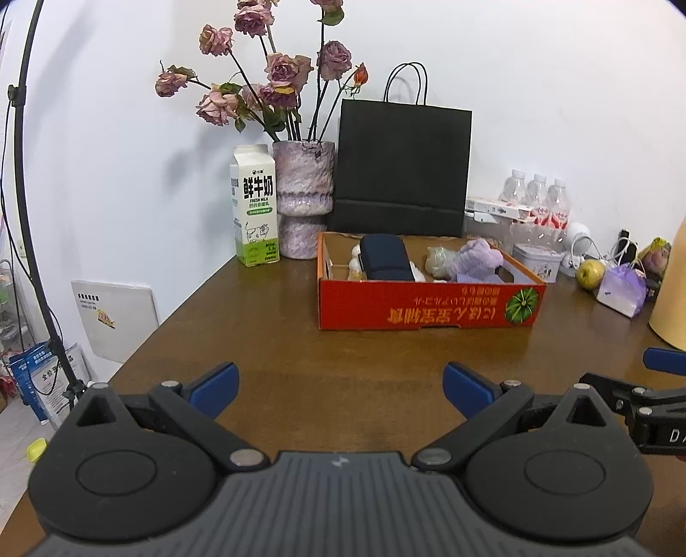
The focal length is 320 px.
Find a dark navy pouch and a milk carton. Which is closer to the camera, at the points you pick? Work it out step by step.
Dark navy pouch: at (383, 257), depth ≈ 46.0 cm
Milk carton: at (253, 205), depth ≈ 57.6 cm
Comparison: 46.0 < 57.6
Closer: dark navy pouch
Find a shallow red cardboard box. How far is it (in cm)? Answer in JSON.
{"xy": [428, 306], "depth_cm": 40.1}
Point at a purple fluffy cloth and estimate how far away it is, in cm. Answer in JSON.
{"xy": [476, 257], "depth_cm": 47.3}
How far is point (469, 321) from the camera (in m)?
0.418
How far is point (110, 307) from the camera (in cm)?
89.7
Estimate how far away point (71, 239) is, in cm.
81.9
